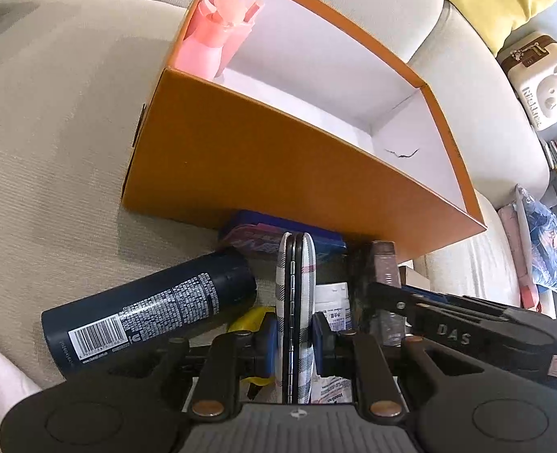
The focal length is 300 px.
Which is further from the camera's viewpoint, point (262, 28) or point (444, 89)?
point (444, 89)

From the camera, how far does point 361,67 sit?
0.305 m

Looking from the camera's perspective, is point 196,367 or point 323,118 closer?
point 196,367

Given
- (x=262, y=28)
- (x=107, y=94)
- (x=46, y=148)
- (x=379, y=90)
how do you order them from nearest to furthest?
1. (x=46, y=148)
2. (x=107, y=94)
3. (x=262, y=28)
4. (x=379, y=90)

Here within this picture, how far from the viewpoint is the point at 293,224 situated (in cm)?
20.3

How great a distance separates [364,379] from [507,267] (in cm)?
76.7

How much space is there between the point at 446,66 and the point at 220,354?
60.4cm

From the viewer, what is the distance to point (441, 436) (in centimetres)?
4.3

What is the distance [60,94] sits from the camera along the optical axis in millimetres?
177

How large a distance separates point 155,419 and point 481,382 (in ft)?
0.259

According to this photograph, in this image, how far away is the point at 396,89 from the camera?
0.329 m

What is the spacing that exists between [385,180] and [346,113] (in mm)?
235

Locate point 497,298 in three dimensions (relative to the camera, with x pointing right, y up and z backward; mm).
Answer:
(440, -134, -484)

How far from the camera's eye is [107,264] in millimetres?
162

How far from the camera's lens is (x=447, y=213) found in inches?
7.95

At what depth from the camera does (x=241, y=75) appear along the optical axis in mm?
292

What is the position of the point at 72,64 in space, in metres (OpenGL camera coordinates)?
(-0.179, 0.144, -0.191)

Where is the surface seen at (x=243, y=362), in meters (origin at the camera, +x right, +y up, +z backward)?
(-0.012, -0.044, -0.092)

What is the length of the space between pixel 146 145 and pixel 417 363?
13.8cm

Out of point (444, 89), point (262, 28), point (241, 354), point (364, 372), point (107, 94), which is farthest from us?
point (444, 89)

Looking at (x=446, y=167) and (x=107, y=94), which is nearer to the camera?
(x=107, y=94)

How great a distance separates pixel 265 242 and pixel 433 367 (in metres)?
0.148

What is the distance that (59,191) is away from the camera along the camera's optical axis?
0.518ft
